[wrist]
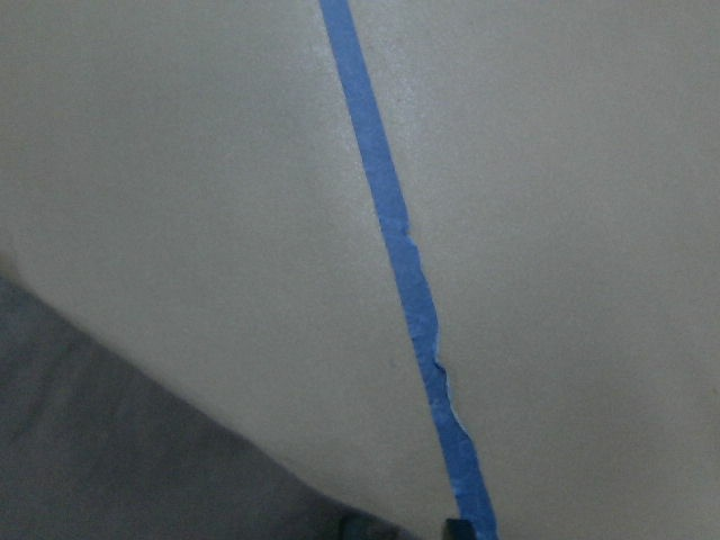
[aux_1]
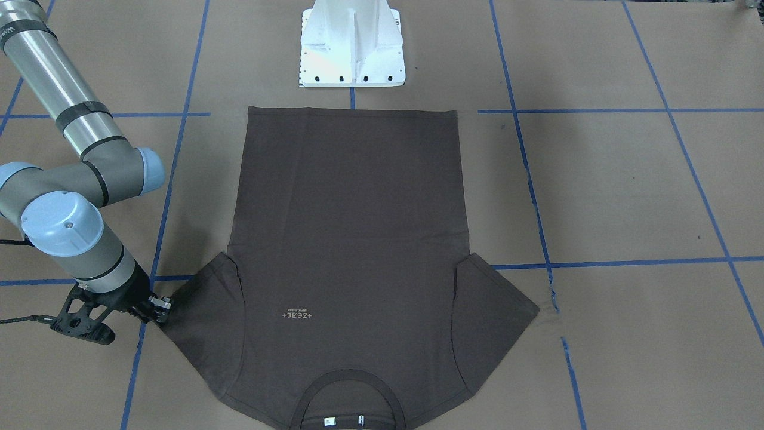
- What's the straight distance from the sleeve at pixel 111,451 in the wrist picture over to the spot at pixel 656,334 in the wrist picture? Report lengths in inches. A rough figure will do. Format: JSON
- {"value_in": 7}
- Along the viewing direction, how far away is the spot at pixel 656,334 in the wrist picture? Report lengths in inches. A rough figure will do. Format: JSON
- {"value_in": 7}
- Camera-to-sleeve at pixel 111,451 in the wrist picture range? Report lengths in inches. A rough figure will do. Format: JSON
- {"value_in": 6}
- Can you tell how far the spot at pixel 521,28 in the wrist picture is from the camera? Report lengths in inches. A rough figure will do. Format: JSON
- {"value_in": 7}
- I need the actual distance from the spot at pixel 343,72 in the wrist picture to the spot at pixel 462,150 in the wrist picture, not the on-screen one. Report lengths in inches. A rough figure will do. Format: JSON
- {"value_in": 2}
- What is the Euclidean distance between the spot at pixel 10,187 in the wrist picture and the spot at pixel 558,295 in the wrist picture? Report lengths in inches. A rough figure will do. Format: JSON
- {"value_in": 8}
